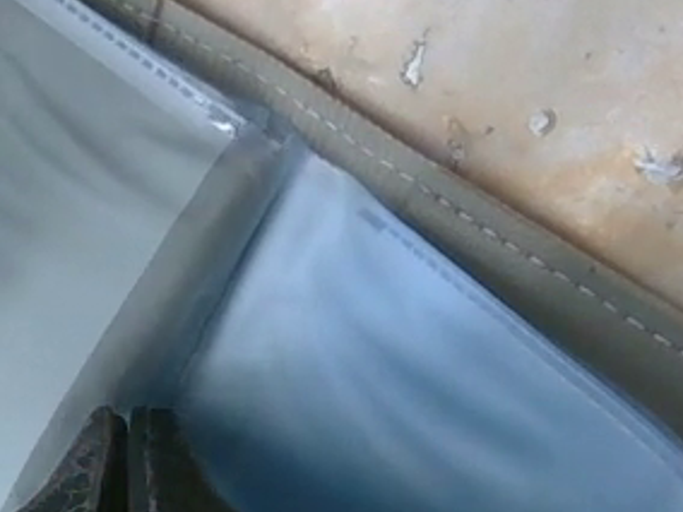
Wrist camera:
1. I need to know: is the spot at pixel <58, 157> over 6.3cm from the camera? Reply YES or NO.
YES
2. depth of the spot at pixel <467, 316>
12.5cm
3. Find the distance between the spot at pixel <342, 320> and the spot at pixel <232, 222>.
1.9cm
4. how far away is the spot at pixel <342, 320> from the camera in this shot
13.1cm
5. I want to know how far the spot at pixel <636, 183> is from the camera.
12.0cm
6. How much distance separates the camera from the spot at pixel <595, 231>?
12.2cm
